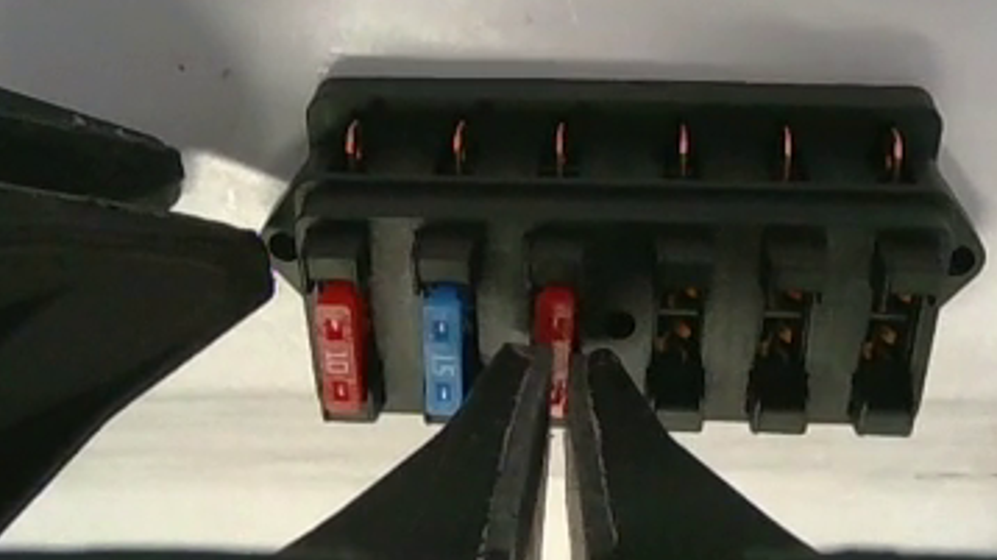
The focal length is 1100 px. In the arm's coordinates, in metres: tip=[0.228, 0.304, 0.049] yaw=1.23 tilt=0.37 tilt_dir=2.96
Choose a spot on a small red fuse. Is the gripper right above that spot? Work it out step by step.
Small red fuse: pixel (341, 330)
Going straight down, the gripper lands at: (534, 371)
Error right in the image ~ -0.024 m
Error up in the image ~ 0.008 m
Image right, in the arm's axes = (cos(yaw), sin(yaw)) = (cos(1.23), sin(1.23)) = (0.334, 0.942)
Image up, in the arm's axes = (-sin(yaw), cos(yaw)) = (-0.942, 0.334)
Move = error right * image right + error up * image up = -0.024 * (0.334, 0.942) + 0.008 * (-0.942, 0.334) = (-0.016, -0.020) m
Goal = tip + move = (0.228, 0.304) + (-0.016, -0.020) = (0.212, 0.284) m
Length of the move = sqrt((-0.016)**2 + (-0.020)**2) = 0.026 m
Lined up (within 0.02 m)? 0.026 >= 0.02, so no
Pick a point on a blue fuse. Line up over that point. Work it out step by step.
Blue fuse: pixel (446, 302)
Going straight down, the gripper lands at: (534, 371)
Error right in the image ~ -0.011 m
Error up in the image ~ 0.012 m
Image right, in the arm's axes = (cos(yaw), sin(yaw)) = (cos(1.23), sin(1.23)) = (0.334, 0.942)
Image up, in the arm's axes = (-sin(yaw), cos(yaw)) = (-0.942, 0.334)
Move = error right * image right + error up * image up = -0.011 * (0.334, 0.942) + 0.012 * (-0.942, 0.334) = (-0.015, -0.006) m
Goal = tip + move = (0.228, 0.304) + (-0.015, -0.006) = (0.213, 0.298) m
Length of the move = sqrt((-0.015)**2 + (-0.006)**2) = 0.016 m
Lined up already (within 0.02 m)? 0.016 < 0.02, so yes
